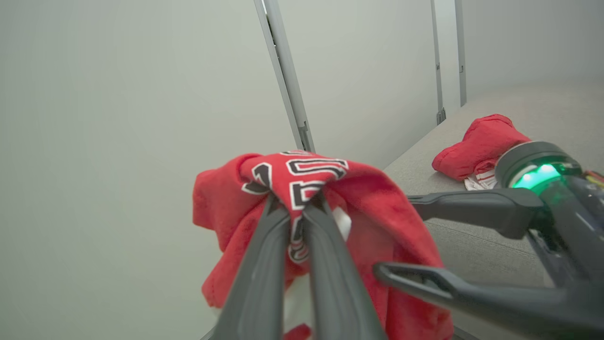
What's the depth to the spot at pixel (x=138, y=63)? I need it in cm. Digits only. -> 47.7
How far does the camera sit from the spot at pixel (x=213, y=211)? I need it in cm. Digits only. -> 12.3
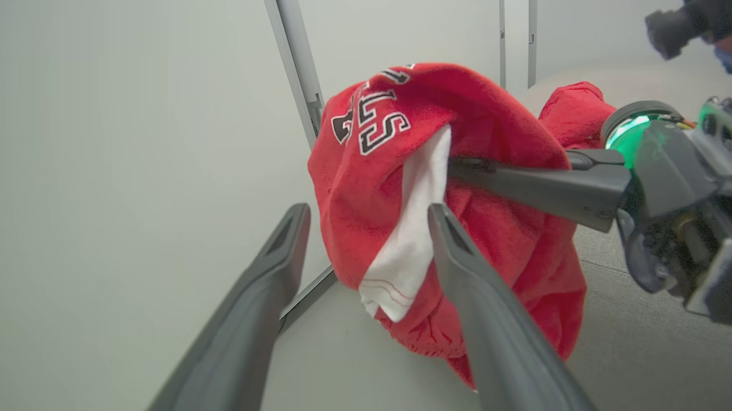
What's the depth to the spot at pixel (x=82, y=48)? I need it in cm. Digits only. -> 39.6
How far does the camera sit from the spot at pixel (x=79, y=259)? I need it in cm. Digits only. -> 44.6
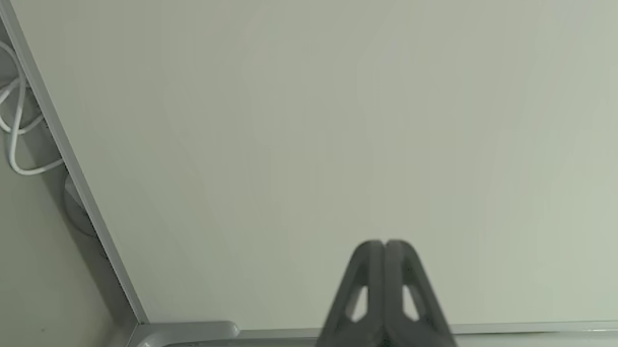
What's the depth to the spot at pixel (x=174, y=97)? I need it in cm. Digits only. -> 72.3
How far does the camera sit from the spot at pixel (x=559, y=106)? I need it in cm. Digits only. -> 63.7
